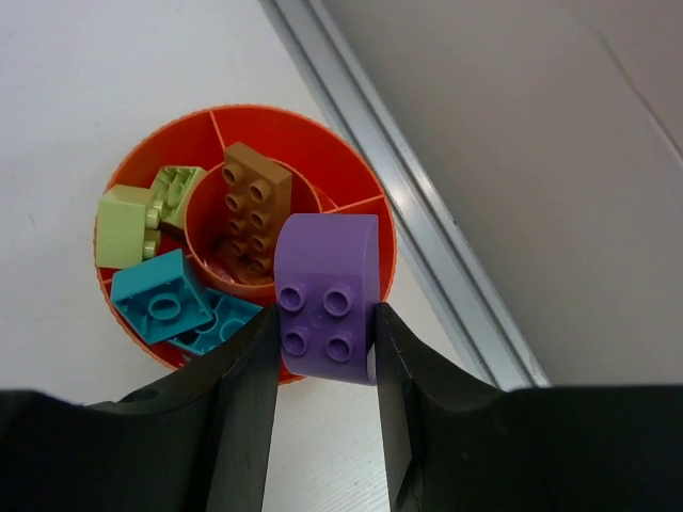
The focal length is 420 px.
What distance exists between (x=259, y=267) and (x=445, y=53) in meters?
0.227

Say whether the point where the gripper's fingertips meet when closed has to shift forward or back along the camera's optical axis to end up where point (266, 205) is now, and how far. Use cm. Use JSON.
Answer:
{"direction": "forward", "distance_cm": 3.6}

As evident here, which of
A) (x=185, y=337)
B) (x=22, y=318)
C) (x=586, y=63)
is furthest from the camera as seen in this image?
(x=22, y=318)

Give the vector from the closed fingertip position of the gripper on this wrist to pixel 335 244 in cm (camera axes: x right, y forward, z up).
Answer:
(0.3, -1.6, 2.4)

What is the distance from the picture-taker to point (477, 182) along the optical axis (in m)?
0.349

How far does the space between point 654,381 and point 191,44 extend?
16.68 inches

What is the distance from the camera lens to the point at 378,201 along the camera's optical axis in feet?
0.777

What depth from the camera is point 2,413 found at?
0.033m

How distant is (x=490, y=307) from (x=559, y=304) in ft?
0.171

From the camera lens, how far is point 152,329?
0.190m

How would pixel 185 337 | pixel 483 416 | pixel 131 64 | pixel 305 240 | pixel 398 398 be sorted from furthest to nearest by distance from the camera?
pixel 131 64, pixel 185 337, pixel 305 240, pixel 398 398, pixel 483 416

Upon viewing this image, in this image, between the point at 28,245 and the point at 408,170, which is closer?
the point at 28,245

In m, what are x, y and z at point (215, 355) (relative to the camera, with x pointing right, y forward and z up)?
(-0.030, 0.097, -0.022)

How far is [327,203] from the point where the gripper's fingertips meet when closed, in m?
0.156

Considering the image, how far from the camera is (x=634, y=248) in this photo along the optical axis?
10.10 inches

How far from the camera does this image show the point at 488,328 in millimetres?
340

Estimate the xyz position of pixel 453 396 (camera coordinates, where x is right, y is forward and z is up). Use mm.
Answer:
(18, 70, -23)

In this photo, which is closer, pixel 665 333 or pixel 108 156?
pixel 665 333

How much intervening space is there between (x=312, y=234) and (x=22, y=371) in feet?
0.768

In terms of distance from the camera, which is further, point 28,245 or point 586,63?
point 28,245

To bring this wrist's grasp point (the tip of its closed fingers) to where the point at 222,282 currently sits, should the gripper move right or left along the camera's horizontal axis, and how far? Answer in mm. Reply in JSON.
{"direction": "left", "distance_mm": 47}

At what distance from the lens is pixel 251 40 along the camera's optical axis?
34.9cm

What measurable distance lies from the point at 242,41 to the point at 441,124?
17.9 centimetres

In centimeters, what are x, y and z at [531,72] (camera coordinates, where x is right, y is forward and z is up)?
(12.0, 26.6, 11.9)

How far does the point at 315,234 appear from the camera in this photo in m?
0.138

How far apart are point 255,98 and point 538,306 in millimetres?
285

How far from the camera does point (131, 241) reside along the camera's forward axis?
0.621 feet
